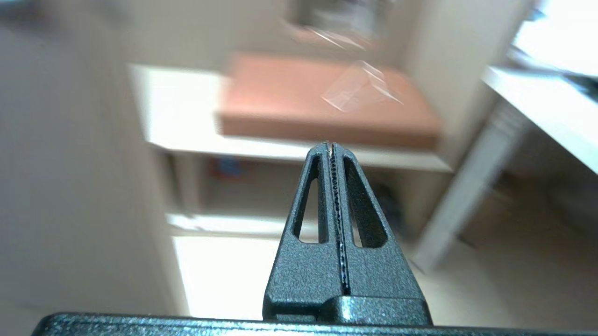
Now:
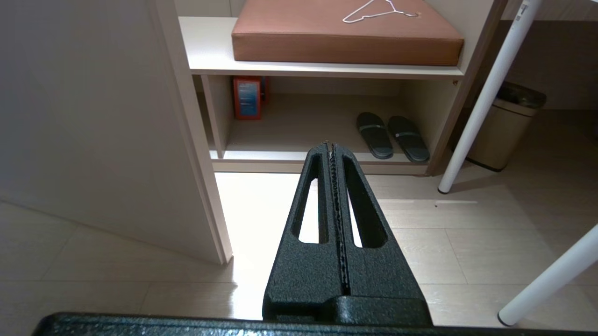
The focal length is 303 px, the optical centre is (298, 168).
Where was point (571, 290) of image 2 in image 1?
out of view
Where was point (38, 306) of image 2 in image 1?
out of view
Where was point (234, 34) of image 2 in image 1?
[222, 110]
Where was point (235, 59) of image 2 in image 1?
[222, 132]
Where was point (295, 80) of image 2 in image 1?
hidden
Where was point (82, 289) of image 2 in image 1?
out of view
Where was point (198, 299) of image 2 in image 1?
out of view
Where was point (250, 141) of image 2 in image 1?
[227, 200]
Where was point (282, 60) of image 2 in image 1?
[269, 135]
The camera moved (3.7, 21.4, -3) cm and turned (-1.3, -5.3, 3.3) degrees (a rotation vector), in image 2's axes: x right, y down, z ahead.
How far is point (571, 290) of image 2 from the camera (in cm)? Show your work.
Match in image 1: out of view, so can't triangulate
Depth by eye ≈ 81.5 cm
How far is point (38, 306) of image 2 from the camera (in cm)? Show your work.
Match in image 1: out of view, so can't triangulate
Depth by eye ≈ 78.9 cm
